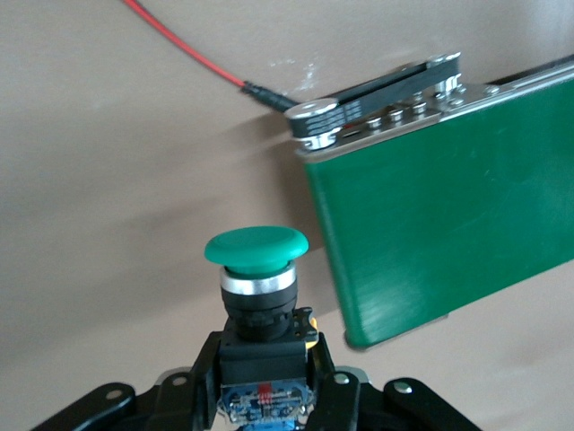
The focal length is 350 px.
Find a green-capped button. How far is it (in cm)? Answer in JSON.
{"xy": [260, 250], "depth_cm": 12.3}
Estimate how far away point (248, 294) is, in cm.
12.3
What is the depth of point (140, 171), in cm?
22.9
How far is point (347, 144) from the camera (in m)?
0.188
